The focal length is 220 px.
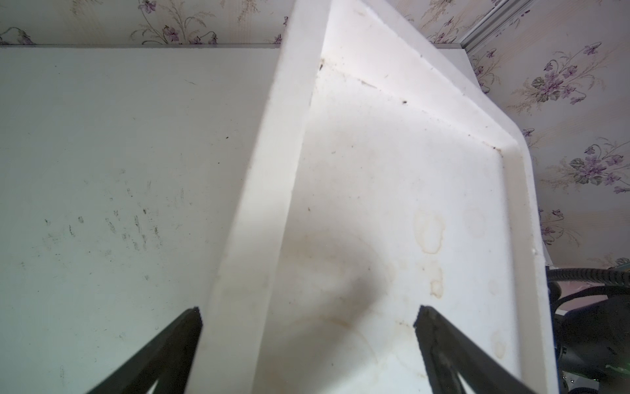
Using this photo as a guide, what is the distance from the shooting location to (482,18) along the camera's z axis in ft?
1.98

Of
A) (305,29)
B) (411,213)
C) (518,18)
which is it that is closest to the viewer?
(305,29)

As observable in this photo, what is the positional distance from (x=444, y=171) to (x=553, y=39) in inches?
27.97

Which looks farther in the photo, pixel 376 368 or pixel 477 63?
pixel 477 63

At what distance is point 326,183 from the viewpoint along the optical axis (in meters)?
0.11

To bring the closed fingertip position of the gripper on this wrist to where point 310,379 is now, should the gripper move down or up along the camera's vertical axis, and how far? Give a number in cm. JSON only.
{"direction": "down", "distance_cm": 2.1}

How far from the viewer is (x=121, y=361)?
0.823 feet

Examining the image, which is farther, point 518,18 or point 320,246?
point 518,18

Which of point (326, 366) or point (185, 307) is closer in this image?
point (326, 366)

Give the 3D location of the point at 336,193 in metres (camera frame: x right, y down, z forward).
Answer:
(0.013, 0.000, 0.109)

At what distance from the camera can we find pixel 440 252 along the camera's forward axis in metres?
0.13

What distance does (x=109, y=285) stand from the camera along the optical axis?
0.856 ft

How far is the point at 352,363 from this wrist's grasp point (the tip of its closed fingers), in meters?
0.03

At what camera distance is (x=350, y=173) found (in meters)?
0.11

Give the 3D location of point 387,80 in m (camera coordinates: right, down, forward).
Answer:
(0.044, -0.062, 0.129)

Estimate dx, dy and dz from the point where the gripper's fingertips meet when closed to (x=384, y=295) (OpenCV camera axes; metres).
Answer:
(0.037, -0.002, 0.017)

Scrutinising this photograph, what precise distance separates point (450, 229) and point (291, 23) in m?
0.14

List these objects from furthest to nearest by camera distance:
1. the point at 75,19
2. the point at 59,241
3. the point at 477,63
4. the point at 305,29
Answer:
1. the point at 477,63
2. the point at 75,19
3. the point at 59,241
4. the point at 305,29

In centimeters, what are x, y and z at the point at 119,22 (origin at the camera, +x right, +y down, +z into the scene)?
(-27.2, -22.8, 31.2)

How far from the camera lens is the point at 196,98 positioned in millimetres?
341

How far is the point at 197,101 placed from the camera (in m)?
0.34

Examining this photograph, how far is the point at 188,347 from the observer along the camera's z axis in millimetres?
81

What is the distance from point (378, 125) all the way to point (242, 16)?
0.37 m

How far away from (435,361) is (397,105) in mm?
123

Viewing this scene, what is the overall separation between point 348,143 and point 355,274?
62 millimetres

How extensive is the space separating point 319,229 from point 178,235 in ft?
0.88

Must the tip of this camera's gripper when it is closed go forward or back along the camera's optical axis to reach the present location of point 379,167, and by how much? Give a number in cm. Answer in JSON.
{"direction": "forward", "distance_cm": 2.8}
